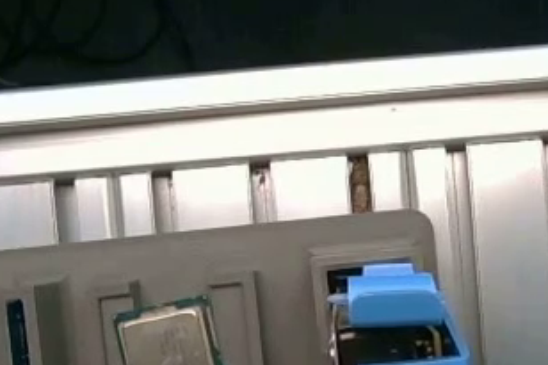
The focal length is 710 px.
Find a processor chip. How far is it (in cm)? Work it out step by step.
Position in the image: (169, 349)
Edge pixels: (125, 362), (216, 343)
Apparent size = sqrt((216 - 125)**2 + (362 - 343)**2) = 93 px
Real size ~ 3.5 cm
Depth = focal length * real size / apparent size = 710 * 3.5 / 93 = 26.7 cm
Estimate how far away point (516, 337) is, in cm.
28.8
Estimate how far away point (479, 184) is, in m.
0.287
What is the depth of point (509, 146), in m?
0.287
